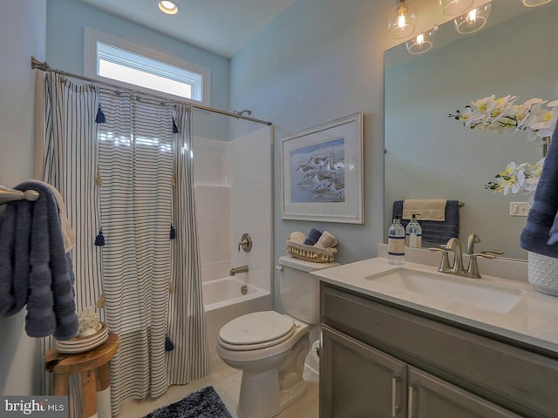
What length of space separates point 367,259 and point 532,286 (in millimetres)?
703

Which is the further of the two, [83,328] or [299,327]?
[299,327]

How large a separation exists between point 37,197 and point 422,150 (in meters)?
1.55

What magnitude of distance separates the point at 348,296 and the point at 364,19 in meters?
1.61

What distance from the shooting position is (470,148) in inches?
45.5

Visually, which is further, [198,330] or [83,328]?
[198,330]

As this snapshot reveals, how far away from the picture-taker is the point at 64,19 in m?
1.99

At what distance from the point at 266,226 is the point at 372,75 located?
141cm

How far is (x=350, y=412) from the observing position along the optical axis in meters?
1.03

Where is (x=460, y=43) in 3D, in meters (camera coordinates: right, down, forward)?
(0.85, -0.78, 1.19)

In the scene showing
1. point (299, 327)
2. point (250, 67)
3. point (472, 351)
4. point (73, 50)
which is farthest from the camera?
point (250, 67)

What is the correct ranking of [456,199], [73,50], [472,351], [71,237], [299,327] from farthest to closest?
[73,50], [299,327], [456,199], [71,237], [472,351]

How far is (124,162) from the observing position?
60.5 inches

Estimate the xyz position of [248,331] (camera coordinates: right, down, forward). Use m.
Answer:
(-0.17, 0.68, 1.42)

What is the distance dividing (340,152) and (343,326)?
106 centimetres

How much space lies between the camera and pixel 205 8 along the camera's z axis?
207 cm

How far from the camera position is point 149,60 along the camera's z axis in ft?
7.88

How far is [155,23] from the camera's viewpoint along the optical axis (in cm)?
228

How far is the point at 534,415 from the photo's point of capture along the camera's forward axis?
0.62 meters

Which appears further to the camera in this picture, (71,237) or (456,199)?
(456,199)

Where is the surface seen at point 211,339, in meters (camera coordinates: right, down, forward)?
(-0.51, 0.98, 1.90)

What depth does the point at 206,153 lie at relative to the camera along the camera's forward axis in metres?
2.76

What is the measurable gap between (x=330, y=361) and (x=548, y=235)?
89 centimetres
